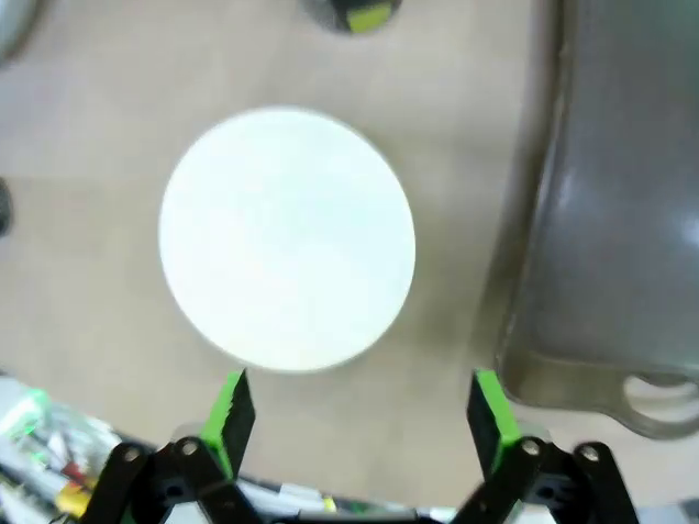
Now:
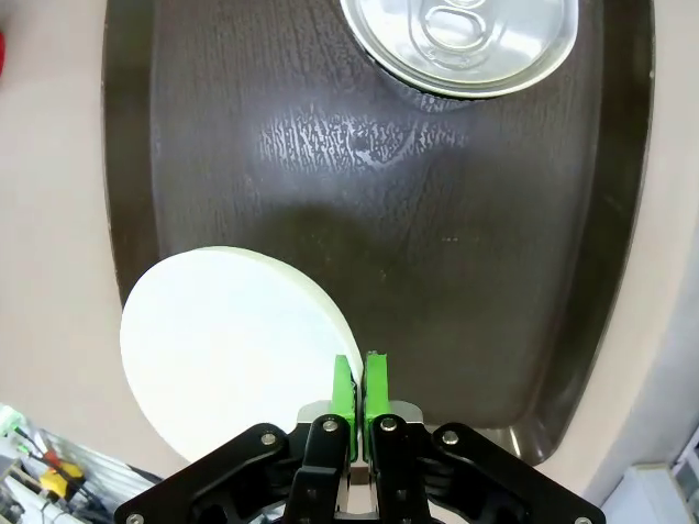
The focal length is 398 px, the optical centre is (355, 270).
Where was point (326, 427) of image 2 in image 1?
on the gripper
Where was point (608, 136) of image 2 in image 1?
out of view
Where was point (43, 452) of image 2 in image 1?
[63, 463]
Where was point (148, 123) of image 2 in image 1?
[576, 22]
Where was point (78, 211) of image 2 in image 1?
[426, 89]
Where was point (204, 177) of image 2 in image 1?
[631, 99]
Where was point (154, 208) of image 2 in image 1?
[568, 112]
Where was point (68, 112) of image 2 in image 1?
out of view
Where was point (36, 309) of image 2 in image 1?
hidden
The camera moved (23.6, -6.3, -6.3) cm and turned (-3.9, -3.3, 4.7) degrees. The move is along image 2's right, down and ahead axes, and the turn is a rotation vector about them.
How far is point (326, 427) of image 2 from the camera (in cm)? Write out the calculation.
Match in image 1: it moves with the camera, so can't triangulate
Depth by eye: about 10.6 cm
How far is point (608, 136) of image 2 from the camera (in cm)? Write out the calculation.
Match in image 1: out of view, so can't triangulate
Depth by eye: about 16.9 cm
